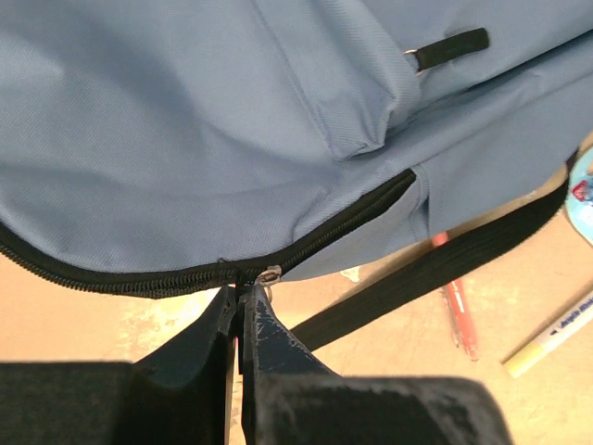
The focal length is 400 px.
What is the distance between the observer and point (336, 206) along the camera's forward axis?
21.0 centimetres

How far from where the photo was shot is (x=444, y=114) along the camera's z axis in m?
0.21

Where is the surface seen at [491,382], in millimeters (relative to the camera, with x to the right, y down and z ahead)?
(152, 125, 321)

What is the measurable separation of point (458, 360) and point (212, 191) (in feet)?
0.78

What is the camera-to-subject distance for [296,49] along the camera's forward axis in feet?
0.70

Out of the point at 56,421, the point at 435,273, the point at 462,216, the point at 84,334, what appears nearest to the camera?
the point at 56,421

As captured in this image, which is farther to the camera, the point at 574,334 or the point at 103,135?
the point at 574,334

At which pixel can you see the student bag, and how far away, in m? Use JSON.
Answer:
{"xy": [145, 139], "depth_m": 0.207}

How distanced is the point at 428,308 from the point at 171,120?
0.758 feet

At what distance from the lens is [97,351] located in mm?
336

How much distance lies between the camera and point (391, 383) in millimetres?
33

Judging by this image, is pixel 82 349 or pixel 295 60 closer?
pixel 295 60

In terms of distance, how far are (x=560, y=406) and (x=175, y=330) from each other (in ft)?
1.02

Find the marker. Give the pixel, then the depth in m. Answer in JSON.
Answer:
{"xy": [576, 315], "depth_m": 0.299}

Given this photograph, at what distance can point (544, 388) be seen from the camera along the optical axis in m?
0.32

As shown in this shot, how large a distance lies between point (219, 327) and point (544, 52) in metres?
0.22

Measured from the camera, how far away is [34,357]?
1.116ft

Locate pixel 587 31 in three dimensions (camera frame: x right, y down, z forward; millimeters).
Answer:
(149, -98, 216)

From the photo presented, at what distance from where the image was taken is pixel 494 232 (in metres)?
0.29
